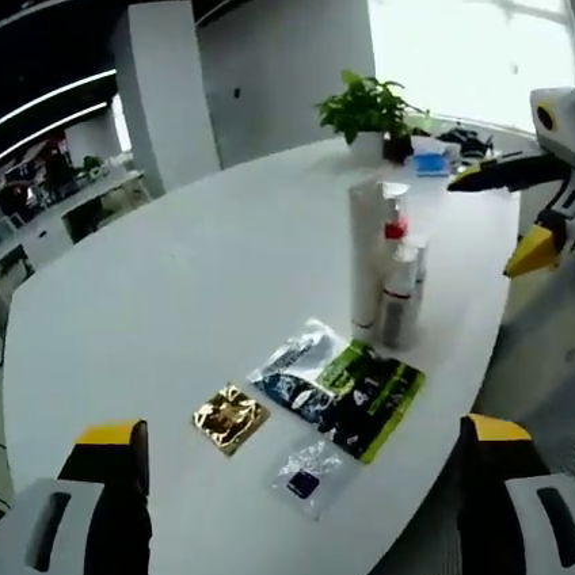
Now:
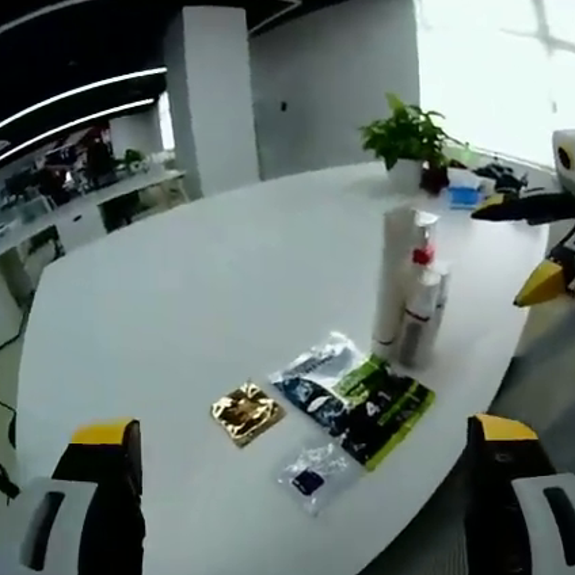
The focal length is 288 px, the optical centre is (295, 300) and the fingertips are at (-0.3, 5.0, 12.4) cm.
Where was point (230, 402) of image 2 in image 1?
[211, 409]
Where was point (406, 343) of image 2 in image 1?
[387, 324]
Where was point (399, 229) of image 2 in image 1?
[367, 205]
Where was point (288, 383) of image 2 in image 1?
[268, 380]
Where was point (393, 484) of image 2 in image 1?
[392, 477]
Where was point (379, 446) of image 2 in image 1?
[372, 437]
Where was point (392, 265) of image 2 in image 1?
[364, 243]
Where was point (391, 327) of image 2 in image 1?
[370, 309]
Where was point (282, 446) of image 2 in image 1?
[271, 449]
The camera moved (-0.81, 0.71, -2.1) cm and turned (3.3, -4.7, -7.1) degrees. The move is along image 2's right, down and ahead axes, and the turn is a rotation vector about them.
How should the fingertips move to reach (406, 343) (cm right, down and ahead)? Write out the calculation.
Match in image 1: (387, 324)
Lens distortion: too large to triangulate
Depth ~ 30.3 cm
Right of the camera ~ 12.4 cm
Down from the camera ~ 4.9 cm
From the fingertips = (right, down, depth) - fingertips = (12.4, 4.9, 30.3) - (-0.3, 5.0, 12.4) = (12.7, -0.1, 17.9) cm
Would the fingertips close on that exact spot? no
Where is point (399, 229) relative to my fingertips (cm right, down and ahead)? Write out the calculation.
Match in image 1: (367, 205)
Lens distortion: small
Without the rotation = (367, 205) rotated by (-3.3, 4.7, 7.1) degrees = (402, 232)
Parallax in x = 402 - 399 = 3 px, too small to triangulate
Depth ~ 24.2 cm
Right of the camera ~ 9.4 cm
Down from the camera ~ -6.3 cm
From the fingertips = (right, down, depth) - fingertips = (9.4, -6.3, 24.2) - (-0.3, 5.0, 12.4) = (9.7, -11.3, 11.8) cm
Would the fingertips close on that exact spot? no
